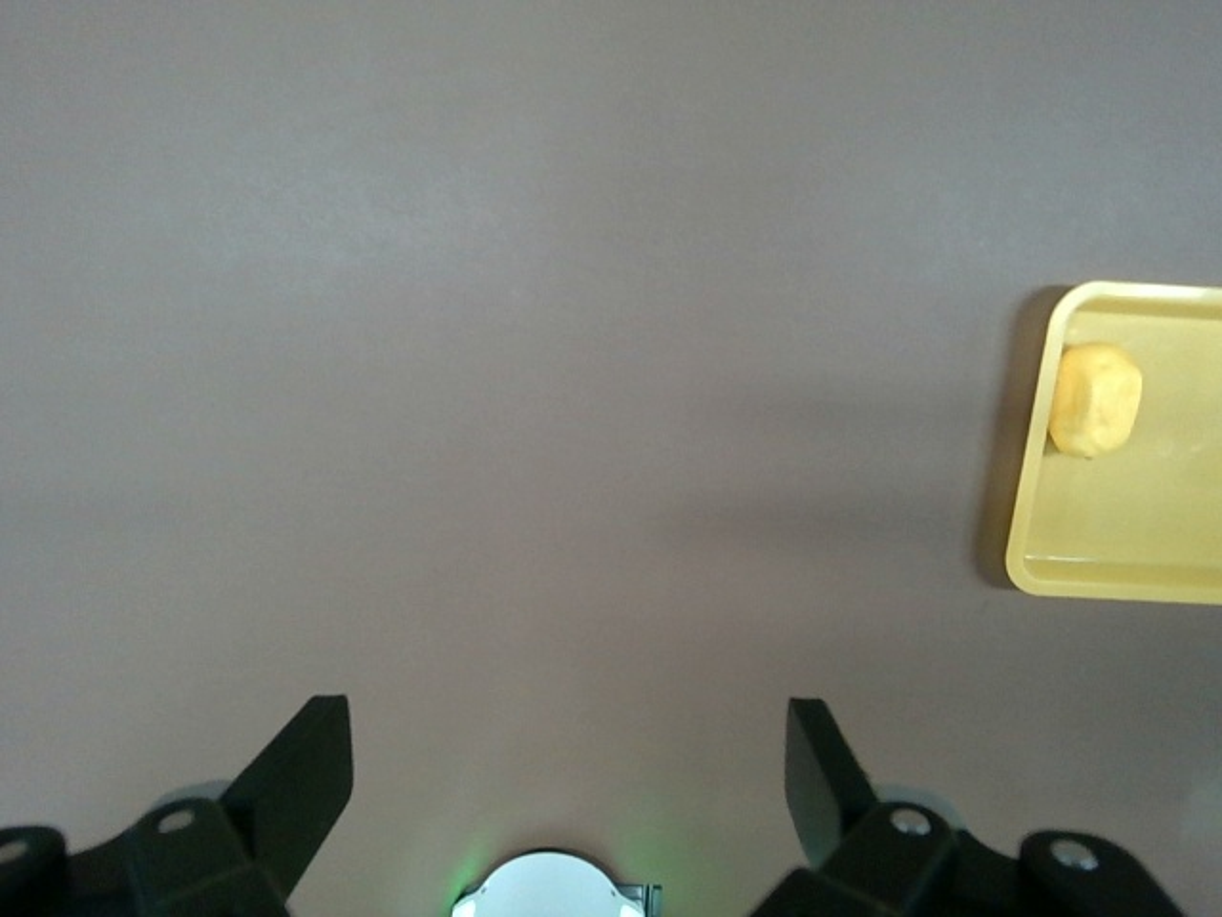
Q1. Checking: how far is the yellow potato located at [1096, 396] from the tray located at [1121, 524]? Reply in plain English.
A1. Straight-line distance, the yellow potato located at [1096, 396] to the tray located at [1121, 524]: 5.2 inches.

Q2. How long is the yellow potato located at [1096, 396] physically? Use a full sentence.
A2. Based on the photo, the length of the yellow potato located at [1096, 396] is estimated at 3.5 inches.

